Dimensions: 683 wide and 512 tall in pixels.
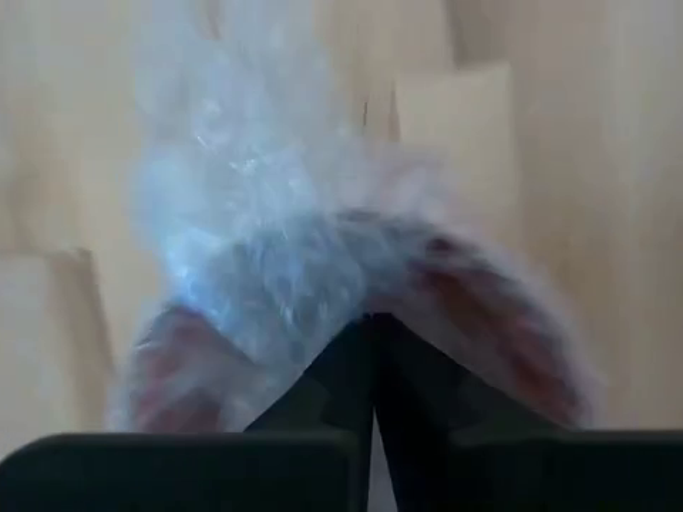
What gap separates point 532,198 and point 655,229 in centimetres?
4.8

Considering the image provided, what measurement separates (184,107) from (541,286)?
0.158 metres

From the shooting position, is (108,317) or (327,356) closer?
(327,356)

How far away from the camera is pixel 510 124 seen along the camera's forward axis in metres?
0.178

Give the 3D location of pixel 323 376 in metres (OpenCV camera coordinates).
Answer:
(-0.003, 0.019, 0.072)

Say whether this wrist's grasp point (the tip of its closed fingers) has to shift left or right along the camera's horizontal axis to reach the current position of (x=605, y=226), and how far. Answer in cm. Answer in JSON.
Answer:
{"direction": "right", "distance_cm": 9.4}

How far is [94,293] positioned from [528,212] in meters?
0.180

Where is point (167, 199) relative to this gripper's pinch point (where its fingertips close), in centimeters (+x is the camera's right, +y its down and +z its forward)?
(-7.9, -4.2, 7.6)

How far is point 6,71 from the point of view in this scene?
0.185m

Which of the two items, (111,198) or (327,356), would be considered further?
(111,198)

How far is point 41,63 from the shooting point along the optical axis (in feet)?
0.603

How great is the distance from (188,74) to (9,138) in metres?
0.081

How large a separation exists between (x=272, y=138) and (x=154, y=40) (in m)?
0.064

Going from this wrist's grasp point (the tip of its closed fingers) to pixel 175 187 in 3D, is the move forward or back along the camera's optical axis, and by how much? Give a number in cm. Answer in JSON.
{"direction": "forward", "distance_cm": 7.5}

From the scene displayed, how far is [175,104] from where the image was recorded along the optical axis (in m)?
0.182

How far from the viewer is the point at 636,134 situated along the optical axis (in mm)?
176

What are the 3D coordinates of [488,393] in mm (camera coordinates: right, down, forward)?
(21, 20, 68)

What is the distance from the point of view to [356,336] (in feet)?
0.291

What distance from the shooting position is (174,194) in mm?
184

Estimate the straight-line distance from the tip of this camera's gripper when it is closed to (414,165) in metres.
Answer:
0.092

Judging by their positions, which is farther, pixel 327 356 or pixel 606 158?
pixel 606 158

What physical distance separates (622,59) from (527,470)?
0.606 ft

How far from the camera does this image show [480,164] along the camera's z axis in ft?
0.589

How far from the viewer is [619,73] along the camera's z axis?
17.4cm

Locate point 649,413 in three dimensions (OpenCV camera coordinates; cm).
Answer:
(12.4, 6.3, 18.6)
